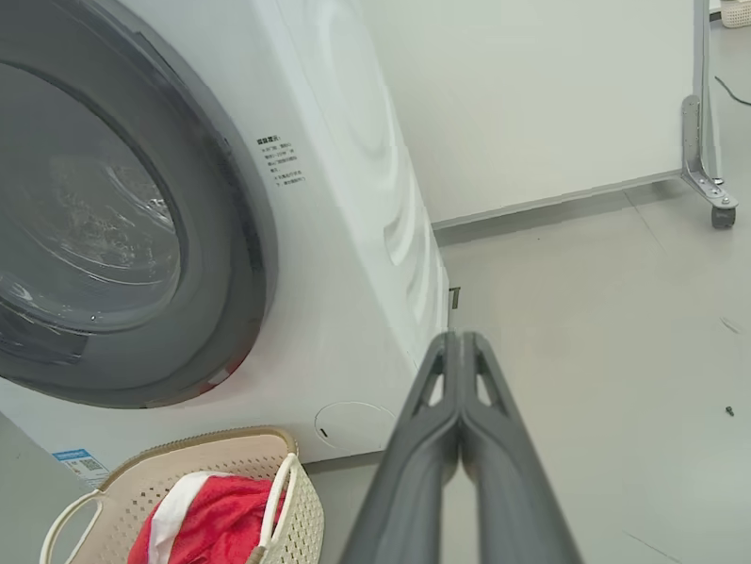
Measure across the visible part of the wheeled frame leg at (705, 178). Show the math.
Actual size: about 23.7 cm
Endpoints: (682, 114), (724, 228)
Apparent size = sqrt((724 - 682)^2 + (228 - 114)^2) = 121 px
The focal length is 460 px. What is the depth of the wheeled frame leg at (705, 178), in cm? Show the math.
Depth = focal length * actual size / apparent size = 460 * 23.7 / 121 = 90.1 cm
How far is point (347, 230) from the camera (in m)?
0.451
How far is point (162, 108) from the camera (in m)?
0.352
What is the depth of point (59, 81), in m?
0.348
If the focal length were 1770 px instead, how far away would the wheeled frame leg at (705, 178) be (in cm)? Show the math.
Depth = focal length * actual size / apparent size = 1770 * 23.7 / 121 = 346.7 cm
